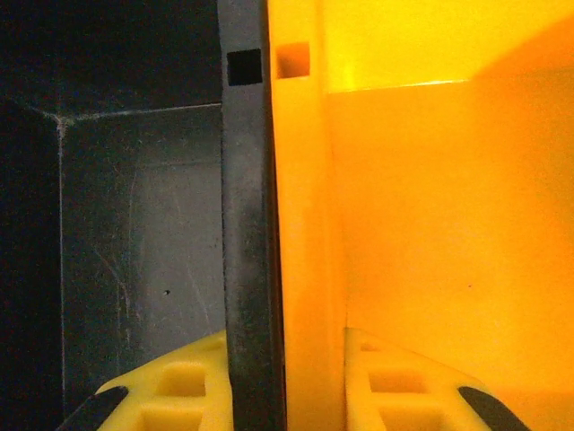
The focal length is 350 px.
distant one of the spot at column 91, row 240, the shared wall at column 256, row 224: the spot at column 91, row 240
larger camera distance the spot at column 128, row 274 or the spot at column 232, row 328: the spot at column 128, row 274
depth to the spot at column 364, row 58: 108 mm
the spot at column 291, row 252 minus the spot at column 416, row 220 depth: -68 mm
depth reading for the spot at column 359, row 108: 132 mm
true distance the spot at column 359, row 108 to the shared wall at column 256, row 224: 88 mm
